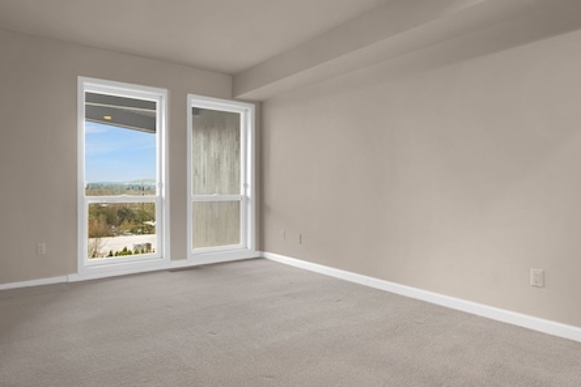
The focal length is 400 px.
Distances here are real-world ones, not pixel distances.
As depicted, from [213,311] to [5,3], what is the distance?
123 inches

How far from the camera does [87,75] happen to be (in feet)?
14.3

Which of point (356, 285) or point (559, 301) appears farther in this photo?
point (356, 285)

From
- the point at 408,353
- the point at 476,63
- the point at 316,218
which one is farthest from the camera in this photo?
the point at 316,218

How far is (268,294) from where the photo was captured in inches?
151

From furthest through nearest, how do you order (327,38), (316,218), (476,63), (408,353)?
(316,218) > (327,38) > (476,63) > (408,353)

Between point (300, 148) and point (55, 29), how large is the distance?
2.95 meters

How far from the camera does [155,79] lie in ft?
16.0

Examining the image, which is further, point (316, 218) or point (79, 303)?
point (316, 218)

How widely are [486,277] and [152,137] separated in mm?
3963

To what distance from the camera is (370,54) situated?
3.91 m

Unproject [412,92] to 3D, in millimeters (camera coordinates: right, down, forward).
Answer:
(1136, -948, 3898)

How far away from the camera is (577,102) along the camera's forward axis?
2.86 meters

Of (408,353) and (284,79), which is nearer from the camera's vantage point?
(408,353)

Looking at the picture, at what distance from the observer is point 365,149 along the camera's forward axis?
4.36 metres

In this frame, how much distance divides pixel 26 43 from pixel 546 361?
16.8 ft

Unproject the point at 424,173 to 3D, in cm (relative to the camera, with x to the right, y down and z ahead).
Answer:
(122, -18, 380)

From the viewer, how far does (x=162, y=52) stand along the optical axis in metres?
4.67

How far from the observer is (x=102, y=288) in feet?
13.0

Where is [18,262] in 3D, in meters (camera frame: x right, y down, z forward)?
(-2.75, 0.69, 3.89)

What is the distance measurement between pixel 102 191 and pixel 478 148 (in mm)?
3898

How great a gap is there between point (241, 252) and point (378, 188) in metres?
2.39

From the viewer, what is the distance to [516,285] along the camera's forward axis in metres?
3.17
